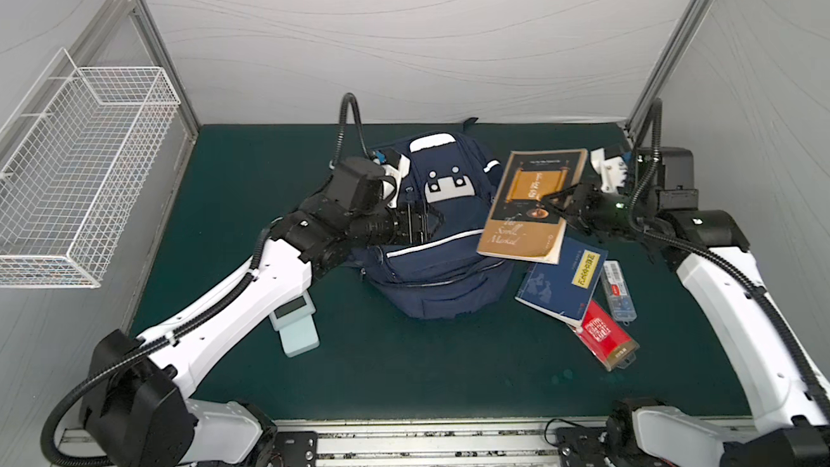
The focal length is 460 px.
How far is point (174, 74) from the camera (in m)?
1.119
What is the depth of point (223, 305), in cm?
46.3
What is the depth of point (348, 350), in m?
0.866
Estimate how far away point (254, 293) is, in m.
0.493
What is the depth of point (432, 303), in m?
0.874
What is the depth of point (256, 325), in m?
0.509
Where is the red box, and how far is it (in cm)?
(607, 339), 87.2 cm
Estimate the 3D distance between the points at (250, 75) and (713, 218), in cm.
99.3
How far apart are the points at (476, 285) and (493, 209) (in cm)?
16.4
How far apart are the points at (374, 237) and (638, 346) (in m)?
0.578
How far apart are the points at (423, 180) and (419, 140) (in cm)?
11.0
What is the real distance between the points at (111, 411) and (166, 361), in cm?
8.0
